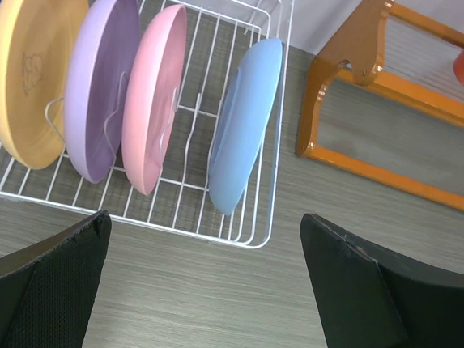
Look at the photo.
If the robot kept only the left half of the image, would the part of the orange-yellow plate at <40, 14> still be visible? yes
Would a gripper entering from the right border of the photo reach the orange-yellow plate at <40, 14> sooner than one entering from the left border? no
For someone facing the lens head-on, which arm, right or left, would have to reach across their body to touch the pink plate at <155, 77>? left
If the pink plate at <155, 77> were pushed sideways toward the image's nearest edge, would it go right or left? left
